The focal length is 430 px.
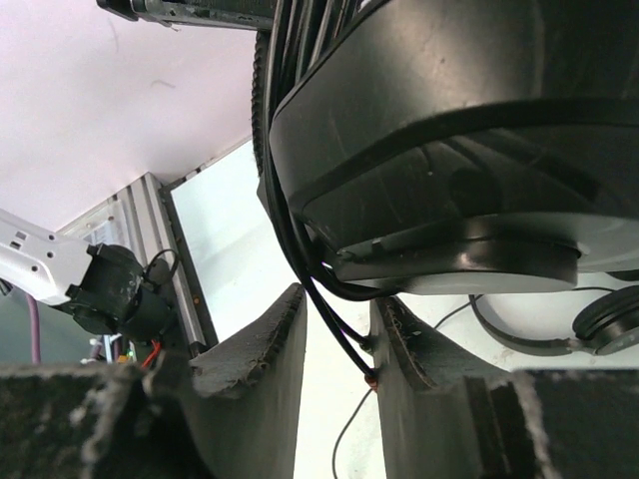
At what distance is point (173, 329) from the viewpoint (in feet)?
1.825

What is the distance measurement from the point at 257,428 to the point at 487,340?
0.393 meters

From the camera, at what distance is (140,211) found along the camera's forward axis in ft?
2.368

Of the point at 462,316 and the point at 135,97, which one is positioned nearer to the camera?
the point at 462,316

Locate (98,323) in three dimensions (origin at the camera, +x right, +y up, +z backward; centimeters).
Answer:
(-23.8, -9.1, -47.1)

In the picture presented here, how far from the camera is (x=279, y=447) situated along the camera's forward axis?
0.275ft

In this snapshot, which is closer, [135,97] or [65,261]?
[65,261]

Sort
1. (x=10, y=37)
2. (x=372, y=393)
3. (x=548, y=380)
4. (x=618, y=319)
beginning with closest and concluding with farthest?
1. (x=548, y=380)
2. (x=618, y=319)
3. (x=372, y=393)
4. (x=10, y=37)

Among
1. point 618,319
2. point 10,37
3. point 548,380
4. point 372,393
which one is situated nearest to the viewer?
point 548,380

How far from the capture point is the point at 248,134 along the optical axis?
0.755 meters

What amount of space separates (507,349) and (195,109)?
601mm

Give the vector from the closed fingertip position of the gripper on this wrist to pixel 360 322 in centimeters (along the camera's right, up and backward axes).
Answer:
(4.0, -7.3, -32.2)

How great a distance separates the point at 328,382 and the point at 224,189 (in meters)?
0.358

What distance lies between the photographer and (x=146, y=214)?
0.713 metres

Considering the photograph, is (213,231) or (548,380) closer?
(548,380)

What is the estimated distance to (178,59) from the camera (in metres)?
0.661

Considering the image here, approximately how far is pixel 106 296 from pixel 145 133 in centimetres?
35.8

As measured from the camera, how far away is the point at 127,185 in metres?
0.774

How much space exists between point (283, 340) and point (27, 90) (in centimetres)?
69.3

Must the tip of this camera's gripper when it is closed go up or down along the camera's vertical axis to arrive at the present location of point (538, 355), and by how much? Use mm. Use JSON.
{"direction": "down", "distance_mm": 87}

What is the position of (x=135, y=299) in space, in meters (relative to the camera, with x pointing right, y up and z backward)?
(-0.215, -0.071, -0.511)

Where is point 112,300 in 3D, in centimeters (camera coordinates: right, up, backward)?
(-22.0, -6.5, -46.6)

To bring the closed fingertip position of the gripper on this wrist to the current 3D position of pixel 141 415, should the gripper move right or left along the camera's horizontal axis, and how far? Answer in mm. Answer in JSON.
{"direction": "left", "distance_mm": 21}

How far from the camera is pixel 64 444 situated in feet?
0.104

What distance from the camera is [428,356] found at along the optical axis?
0.082m

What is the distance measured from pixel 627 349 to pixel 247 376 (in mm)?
409

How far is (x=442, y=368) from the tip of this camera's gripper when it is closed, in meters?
0.076
